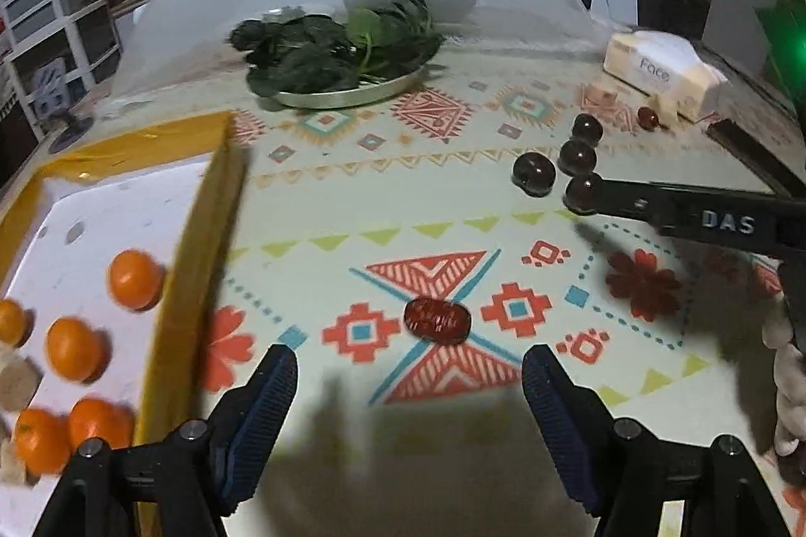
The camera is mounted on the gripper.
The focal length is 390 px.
Q: Give me the depth of the wrinkled red date located at (x=437, y=317). Answer in centimetres. Format: JSON
A: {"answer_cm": 17.0}
Q: Give me the depth of the tissue pack located at (x=662, y=74). Answer in centimetres. Format: JSON
A: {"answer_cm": 33.7}
Q: Give me the depth of the yellow-rimmed tray located at (x=201, y=225). Answer in centimetres. Format: JSON
A: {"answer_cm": 18.7}
Q: Give me the depth of the plum located at (x=533, y=174). Answer in centimetres. Format: JSON
A: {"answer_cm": 23.6}
Q: The plum located at (x=533, y=174) width in centimetres? Format: JSON
A: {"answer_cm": 3.0}
